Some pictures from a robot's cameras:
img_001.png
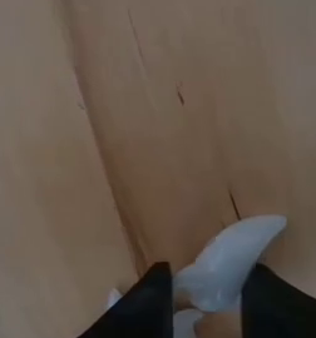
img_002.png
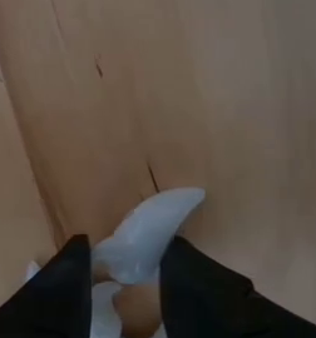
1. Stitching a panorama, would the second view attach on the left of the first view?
no
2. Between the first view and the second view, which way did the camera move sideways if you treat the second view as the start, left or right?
left
